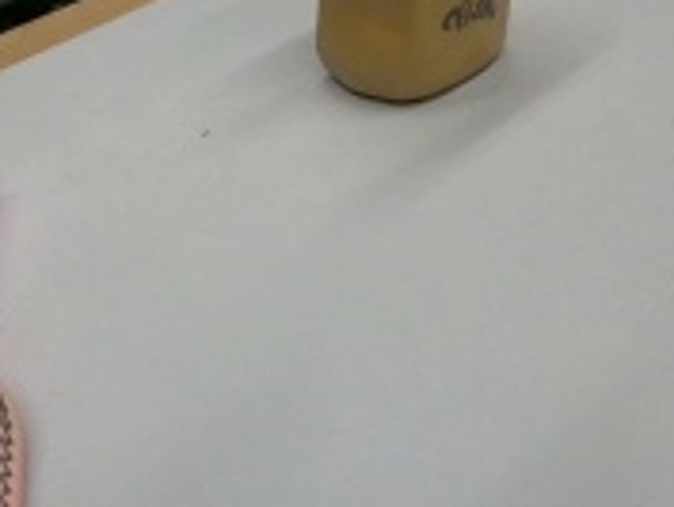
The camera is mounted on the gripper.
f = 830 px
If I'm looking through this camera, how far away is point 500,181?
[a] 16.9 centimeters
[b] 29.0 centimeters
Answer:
b
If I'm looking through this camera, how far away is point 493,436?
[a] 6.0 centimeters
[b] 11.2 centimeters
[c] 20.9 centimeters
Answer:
c
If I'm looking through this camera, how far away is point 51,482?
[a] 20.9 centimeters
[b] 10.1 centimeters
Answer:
a
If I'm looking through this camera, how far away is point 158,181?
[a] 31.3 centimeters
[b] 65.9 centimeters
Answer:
a
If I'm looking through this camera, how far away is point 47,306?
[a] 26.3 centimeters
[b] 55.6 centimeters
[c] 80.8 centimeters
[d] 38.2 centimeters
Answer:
a
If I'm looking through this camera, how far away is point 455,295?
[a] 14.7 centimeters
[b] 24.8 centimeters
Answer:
b
